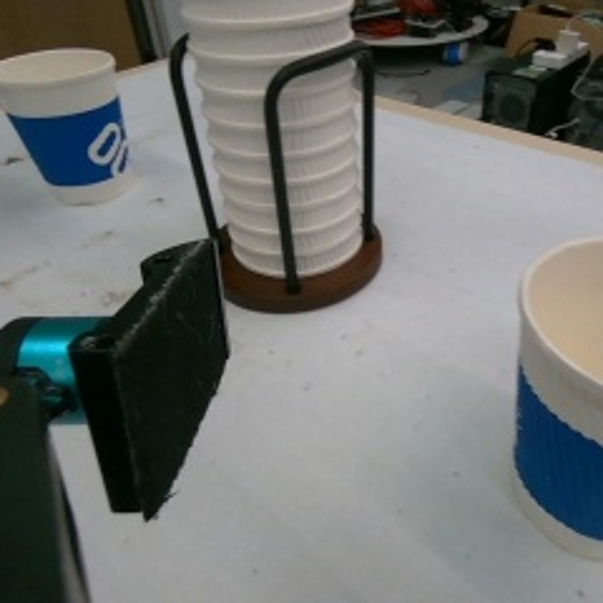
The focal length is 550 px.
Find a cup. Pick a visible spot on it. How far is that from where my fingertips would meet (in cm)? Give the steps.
Where the fingertips would meet: pixel (417, 332), depth ≈ 11.2 cm
Cup: pixel (54, 84), depth ≈ 33.5 cm
Forward = object depth - fingertip depth = 33.5 - 11.2 = 22.3 cm
Right of the fingertips ≈ -20.7 cm
Down from the fingertips ≈ -14.0 cm
Total distance = √(forward² + right² + down²) = √(22.3² + (-20.7)² + (-14.0)²) = 33.5 cm
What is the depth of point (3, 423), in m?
0.061
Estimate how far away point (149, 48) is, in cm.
193.7
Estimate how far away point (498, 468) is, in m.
0.220
